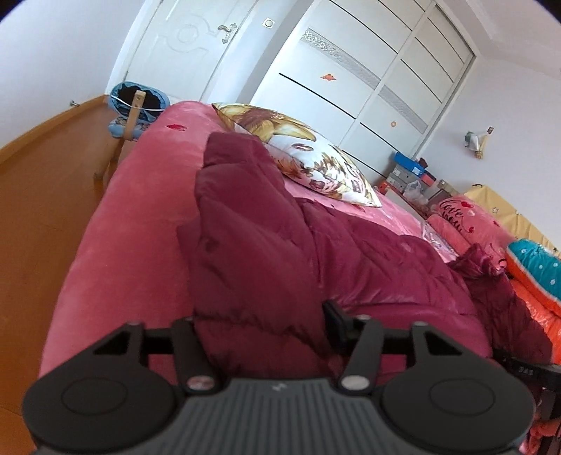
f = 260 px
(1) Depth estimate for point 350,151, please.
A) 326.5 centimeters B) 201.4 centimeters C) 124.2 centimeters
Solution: B
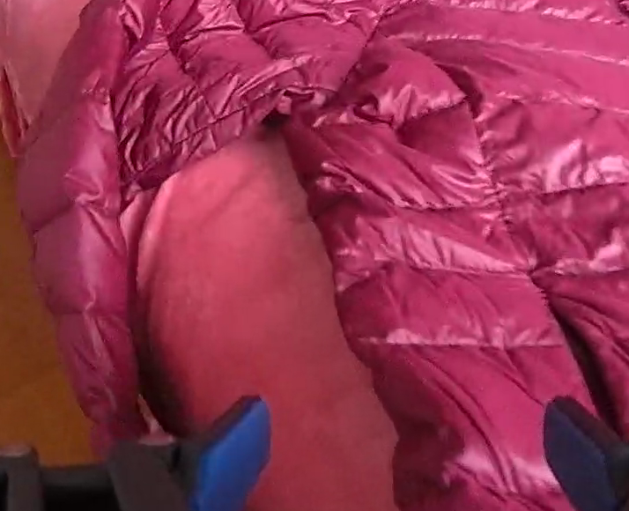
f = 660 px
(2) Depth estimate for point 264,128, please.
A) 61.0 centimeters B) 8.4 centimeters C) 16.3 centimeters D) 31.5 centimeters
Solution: D
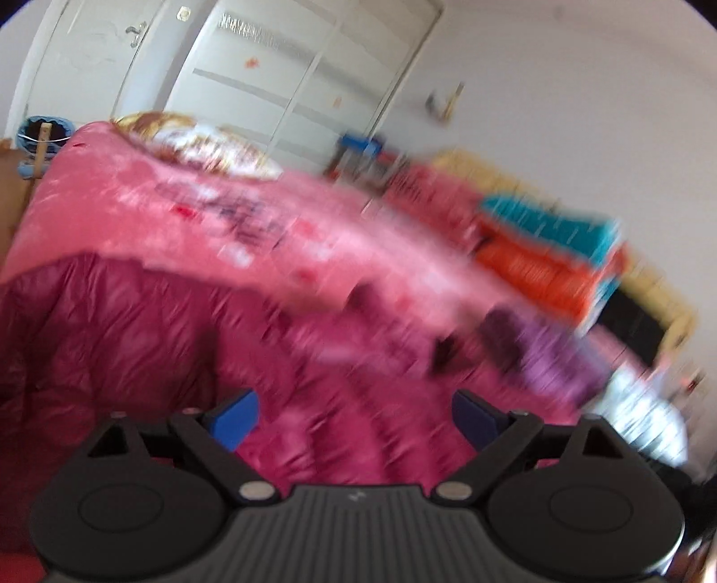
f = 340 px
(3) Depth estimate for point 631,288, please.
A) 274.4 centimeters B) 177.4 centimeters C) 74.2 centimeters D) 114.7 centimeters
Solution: D
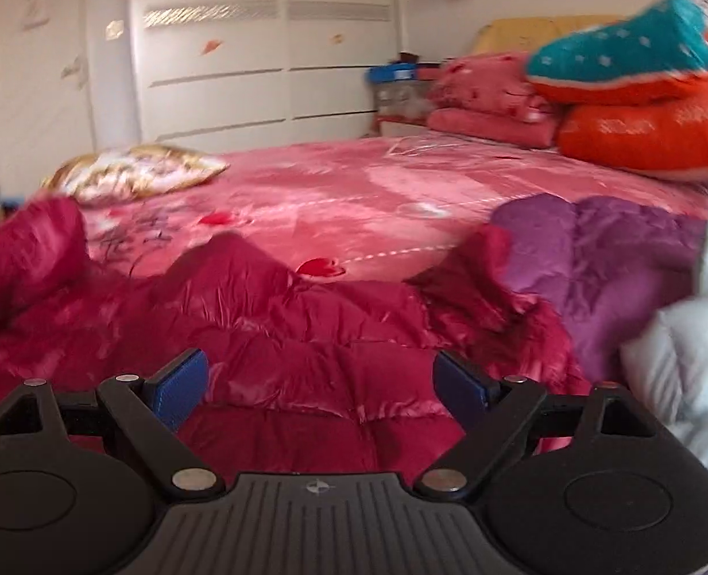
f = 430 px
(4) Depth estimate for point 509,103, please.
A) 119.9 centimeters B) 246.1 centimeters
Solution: A
